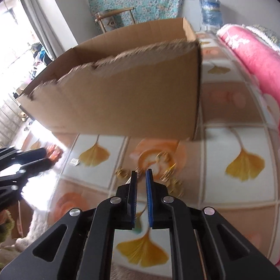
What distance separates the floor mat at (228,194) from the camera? approx. 103mm
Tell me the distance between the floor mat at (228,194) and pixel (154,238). approx. 85mm
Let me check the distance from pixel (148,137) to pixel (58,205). approx. 161mm
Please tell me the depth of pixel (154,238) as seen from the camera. approx. 102mm
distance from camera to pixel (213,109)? approx. 163mm
